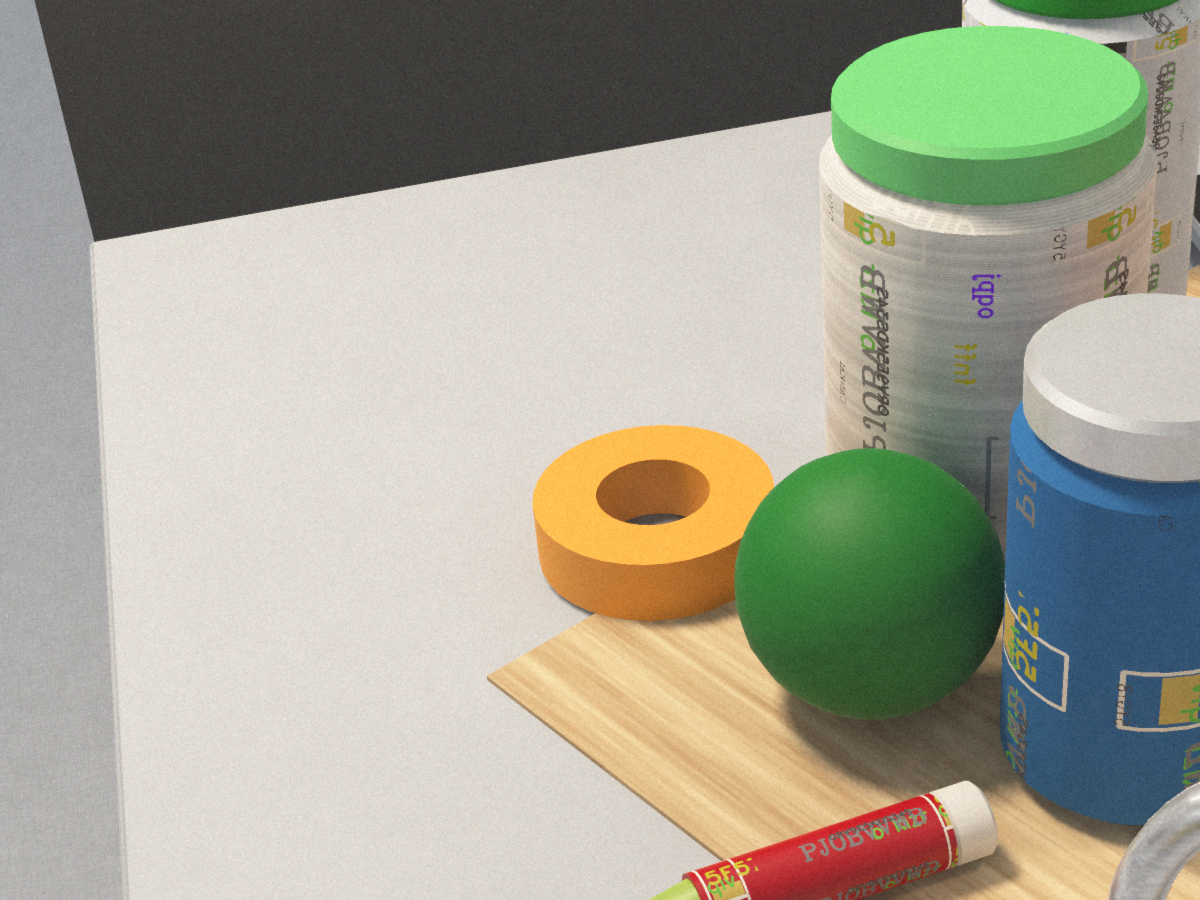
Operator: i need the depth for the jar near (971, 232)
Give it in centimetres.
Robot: Approximately 47.9 centimeters
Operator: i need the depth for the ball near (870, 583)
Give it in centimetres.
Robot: Approximately 46.9 centimeters
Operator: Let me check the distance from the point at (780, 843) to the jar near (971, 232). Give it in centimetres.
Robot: Approximately 14.9 centimeters
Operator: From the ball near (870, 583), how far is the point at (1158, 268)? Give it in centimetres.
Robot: Approximately 17.2 centimeters
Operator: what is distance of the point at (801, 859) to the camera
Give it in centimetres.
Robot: Approximately 44.9 centimeters
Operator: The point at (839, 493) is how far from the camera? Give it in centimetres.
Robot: Approximately 48.0 centimeters
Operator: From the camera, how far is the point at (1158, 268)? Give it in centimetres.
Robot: Approximately 58.4 centimeters
